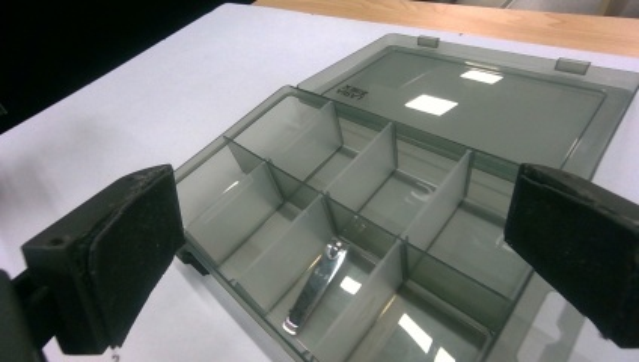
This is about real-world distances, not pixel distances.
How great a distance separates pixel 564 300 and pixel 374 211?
0.103 metres

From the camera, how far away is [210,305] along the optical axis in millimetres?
191

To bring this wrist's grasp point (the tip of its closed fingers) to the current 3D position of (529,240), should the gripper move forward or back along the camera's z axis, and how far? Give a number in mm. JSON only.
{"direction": "back", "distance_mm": 33}

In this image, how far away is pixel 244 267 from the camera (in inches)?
7.94

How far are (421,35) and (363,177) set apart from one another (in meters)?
0.217

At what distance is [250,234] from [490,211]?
0.147m

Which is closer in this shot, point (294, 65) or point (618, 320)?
point (618, 320)

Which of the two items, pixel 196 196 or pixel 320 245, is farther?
pixel 196 196

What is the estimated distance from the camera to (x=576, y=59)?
25.7 cm

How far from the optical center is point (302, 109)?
0.255 meters

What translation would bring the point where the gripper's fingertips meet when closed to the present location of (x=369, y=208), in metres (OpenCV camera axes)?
(0.024, 0.011, 0.096)

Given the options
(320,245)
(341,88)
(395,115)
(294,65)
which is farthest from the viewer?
(294,65)

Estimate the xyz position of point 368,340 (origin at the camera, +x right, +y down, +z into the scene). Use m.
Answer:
(0.024, 0.077, 0.159)

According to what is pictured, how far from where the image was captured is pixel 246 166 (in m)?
0.235

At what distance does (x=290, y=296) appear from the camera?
183 millimetres

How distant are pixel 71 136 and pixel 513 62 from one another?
1.477 ft

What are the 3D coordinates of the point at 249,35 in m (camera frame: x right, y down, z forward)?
(-0.092, -0.192, 0.431)

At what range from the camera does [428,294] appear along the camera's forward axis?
16.5 cm

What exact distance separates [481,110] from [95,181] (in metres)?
0.335

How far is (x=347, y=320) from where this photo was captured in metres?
0.133

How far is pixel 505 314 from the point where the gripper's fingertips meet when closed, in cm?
7.0

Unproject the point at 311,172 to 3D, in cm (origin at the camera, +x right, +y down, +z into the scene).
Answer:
(-0.6, -0.6, 23.8)

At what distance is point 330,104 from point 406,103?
0.262 feet

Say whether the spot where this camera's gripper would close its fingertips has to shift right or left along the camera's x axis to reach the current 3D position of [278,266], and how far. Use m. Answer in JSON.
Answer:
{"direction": "left", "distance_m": 0.030}

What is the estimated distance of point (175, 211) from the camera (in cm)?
8.3

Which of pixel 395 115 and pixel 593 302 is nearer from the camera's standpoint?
pixel 593 302

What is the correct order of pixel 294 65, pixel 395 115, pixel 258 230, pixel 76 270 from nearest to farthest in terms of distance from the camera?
pixel 76 270, pixel 258 230, pixel 395 115, pixel 294 65
